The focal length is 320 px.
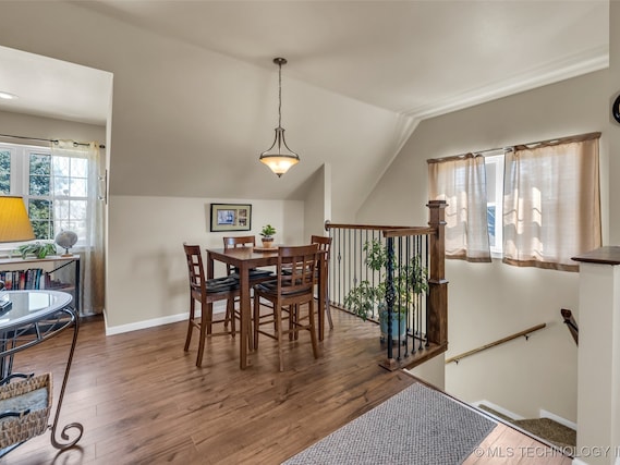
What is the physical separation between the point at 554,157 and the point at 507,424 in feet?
8.54

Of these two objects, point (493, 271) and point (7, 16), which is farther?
point (493, 271)

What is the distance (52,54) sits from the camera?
2454 millimetres

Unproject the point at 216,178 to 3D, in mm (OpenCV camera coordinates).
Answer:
(-1137, -668, 3999)

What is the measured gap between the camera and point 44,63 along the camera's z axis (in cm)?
277

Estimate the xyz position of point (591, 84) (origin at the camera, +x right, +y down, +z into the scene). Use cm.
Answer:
(268, -141, 296)

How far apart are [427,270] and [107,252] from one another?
11.1 feet

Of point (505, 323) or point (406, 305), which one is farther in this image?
point (505, 323)

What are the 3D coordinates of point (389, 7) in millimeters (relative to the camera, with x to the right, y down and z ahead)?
(546, -1538, 2175)

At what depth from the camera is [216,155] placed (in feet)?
12.2

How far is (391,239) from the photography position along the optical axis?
8.67 ft

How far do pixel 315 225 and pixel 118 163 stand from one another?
258 cm

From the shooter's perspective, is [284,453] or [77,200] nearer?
[284,453]

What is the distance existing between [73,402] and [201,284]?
1.13 metres

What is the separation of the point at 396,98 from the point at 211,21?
2.28 meters

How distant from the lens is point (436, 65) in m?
3.01

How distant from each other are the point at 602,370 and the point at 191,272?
9.51 ft

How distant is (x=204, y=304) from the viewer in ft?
9.24

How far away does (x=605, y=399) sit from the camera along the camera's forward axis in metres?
1.45

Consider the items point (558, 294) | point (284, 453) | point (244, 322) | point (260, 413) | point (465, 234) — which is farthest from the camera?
point (465, 234)

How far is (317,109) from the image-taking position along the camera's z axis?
3.71 m

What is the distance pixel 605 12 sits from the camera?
220cm

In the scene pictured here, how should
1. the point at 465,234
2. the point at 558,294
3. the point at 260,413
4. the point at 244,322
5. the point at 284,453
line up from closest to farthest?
the point at 284,453 → the point at 260,413 → the point at 244,322 → the point at 558,294 → the point at 465,234
